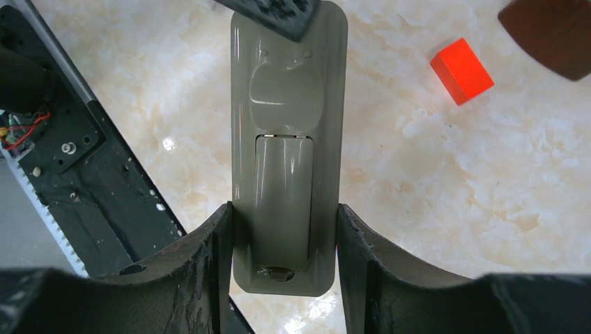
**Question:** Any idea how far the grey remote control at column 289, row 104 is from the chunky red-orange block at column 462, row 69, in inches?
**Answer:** 8.3 inches.

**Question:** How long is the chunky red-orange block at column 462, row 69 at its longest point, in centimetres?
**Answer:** 5.0 centimetres.

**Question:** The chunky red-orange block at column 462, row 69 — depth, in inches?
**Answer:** 10.2 inches.

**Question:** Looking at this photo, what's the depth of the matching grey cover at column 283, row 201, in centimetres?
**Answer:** 12.3 centimetres.

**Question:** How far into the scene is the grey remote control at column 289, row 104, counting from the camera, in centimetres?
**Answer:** 11.9 centimetres.

